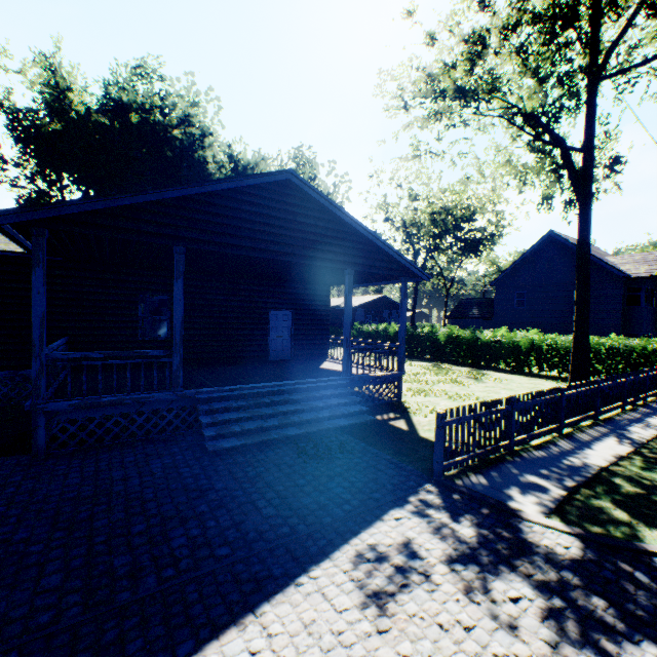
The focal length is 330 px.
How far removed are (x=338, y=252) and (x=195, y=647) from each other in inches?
355

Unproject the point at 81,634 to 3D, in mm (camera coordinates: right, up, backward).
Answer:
(-2222, -2758, -2957)

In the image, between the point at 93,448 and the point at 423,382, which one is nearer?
the point at 93,448

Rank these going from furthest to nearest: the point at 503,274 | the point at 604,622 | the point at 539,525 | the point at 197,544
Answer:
1. the point at 503,274
2. the point at 539,525
3. the point at 197,544
4. the point at 604,622

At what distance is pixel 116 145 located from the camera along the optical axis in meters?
31.4

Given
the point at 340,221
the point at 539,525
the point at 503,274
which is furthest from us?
the point at 503,274

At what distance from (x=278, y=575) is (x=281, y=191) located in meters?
8.45

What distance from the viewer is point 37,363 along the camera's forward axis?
6352mm

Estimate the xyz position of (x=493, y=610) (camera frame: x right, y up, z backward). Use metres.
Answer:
(1.65, -2.82, -3.28)

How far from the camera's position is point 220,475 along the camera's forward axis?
597cm

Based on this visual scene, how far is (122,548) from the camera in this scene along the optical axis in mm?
4055

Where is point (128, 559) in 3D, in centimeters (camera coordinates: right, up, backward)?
(-236, -273, -388)

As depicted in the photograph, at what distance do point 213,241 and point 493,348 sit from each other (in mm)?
19112

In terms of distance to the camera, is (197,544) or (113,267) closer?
(197,544)

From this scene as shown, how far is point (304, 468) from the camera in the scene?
20.8 feet

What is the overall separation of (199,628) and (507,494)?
15.8 feet

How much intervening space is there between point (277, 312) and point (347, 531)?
35.7 feet

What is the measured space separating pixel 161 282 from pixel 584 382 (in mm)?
14197

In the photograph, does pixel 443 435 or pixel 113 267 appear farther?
pixel 113 267

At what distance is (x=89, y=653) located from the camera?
2791 millimetres

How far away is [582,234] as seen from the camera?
15148mm

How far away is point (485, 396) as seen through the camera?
42.7ft

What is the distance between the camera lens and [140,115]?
3434cm
